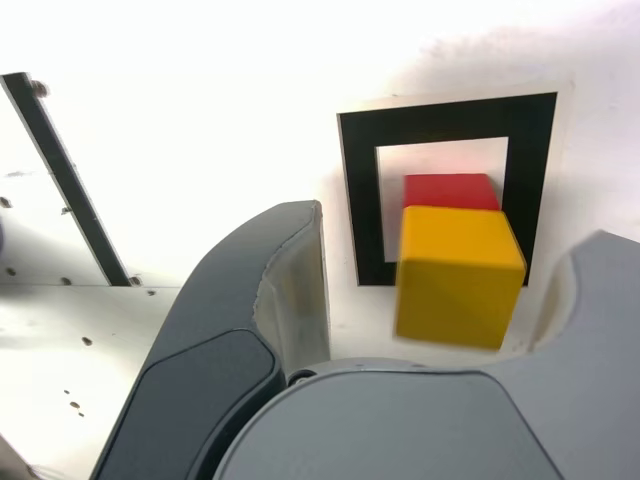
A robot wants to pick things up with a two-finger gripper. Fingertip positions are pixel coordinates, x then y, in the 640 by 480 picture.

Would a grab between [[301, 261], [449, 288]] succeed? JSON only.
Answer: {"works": false, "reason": "finger_hits_object"}

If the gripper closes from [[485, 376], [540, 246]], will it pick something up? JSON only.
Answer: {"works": false, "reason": "slips"}

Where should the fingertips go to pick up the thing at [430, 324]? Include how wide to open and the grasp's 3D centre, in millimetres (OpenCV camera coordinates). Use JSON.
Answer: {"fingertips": [[373, 254], [527, 266]], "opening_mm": 63, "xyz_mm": [55, 8, 164]}

